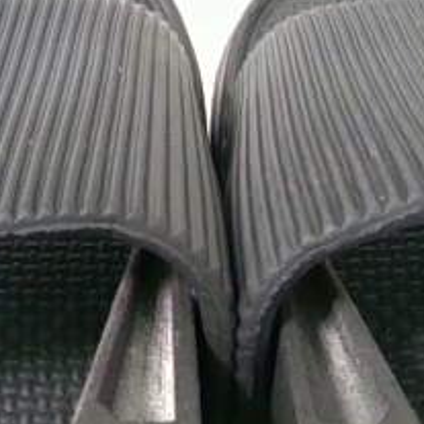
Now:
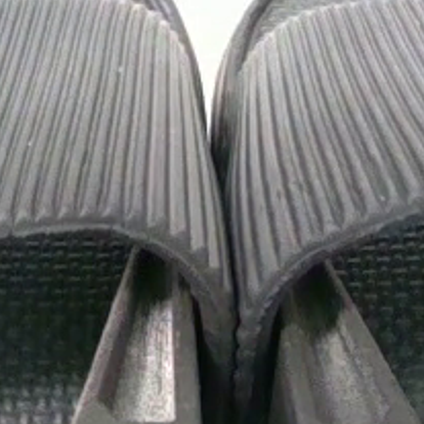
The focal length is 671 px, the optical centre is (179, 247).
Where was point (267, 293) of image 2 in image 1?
moved
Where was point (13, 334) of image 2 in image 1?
moved
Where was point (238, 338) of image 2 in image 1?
moved
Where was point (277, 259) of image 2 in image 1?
moved
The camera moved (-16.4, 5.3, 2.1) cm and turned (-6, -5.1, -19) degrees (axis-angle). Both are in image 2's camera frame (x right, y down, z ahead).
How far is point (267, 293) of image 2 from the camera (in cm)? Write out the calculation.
Match in image 1: it moved, so can't triangulate
Depth by eye ≈ 7.7 cm
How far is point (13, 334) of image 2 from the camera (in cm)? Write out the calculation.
Match in image 1: it moved, so can't triangulate
Depth by eye ≈ 11.0 cm
